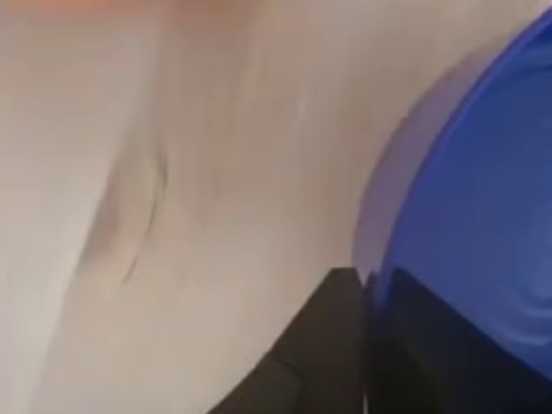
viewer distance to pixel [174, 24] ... 17 cm.
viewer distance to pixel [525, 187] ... 14 cm.
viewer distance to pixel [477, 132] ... 13 cm.
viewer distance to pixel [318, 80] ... 18 cm.
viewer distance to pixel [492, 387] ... 7 cm.
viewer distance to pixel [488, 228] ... 14 cm.
